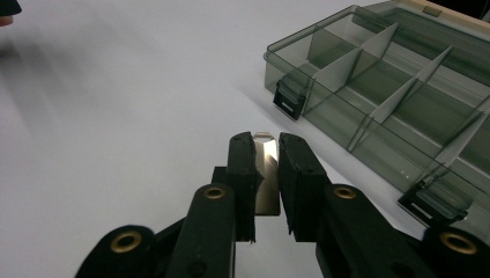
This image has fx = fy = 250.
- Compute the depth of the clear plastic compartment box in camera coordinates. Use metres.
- Maybe 0.174 m.
